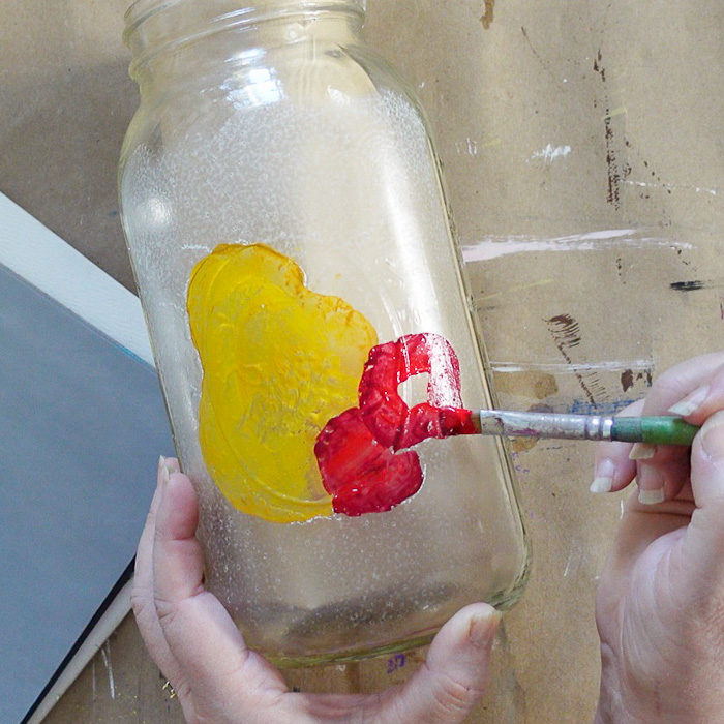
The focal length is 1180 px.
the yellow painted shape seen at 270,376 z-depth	35.0 centimetres
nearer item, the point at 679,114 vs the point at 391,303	the point at 391,303
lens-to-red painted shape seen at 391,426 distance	35.0 centimetres
